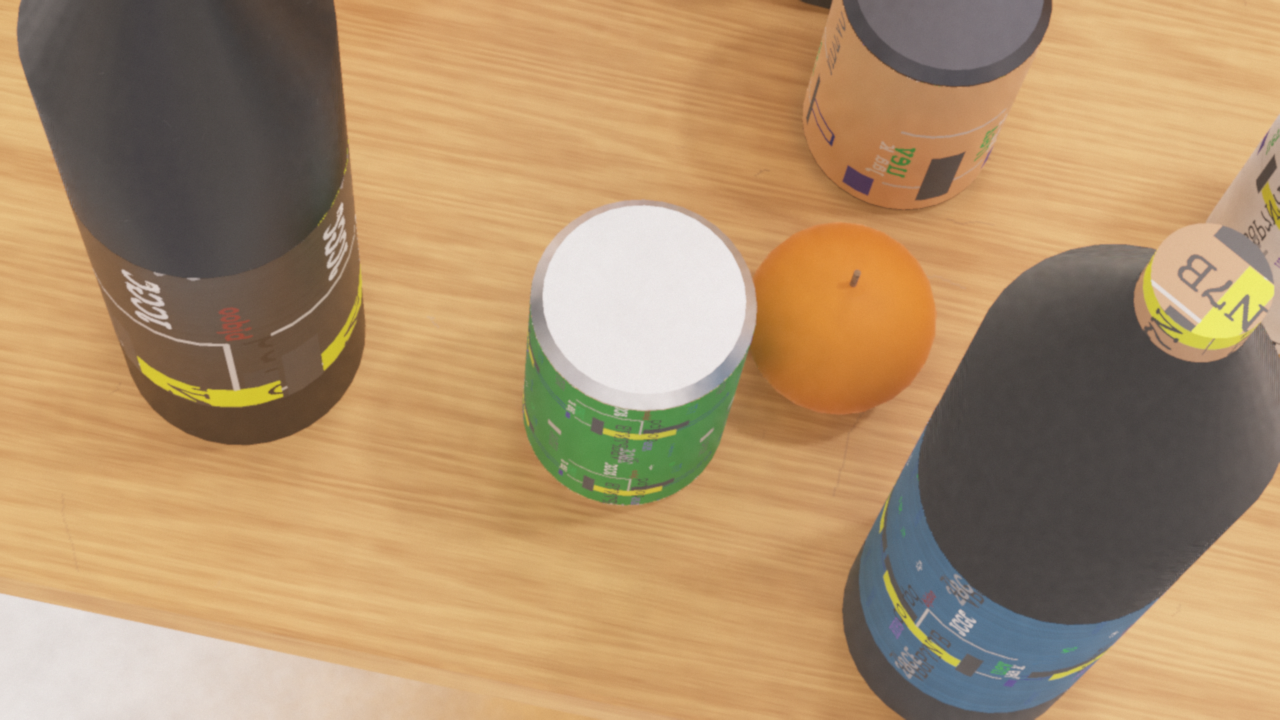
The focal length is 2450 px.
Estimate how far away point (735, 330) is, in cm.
79.3
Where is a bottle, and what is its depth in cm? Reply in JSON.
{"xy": [1069, 474], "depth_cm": 63.6}
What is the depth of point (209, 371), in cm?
81.2
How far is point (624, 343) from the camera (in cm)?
78.9
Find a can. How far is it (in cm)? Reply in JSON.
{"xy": [634, 350], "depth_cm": 78.8}
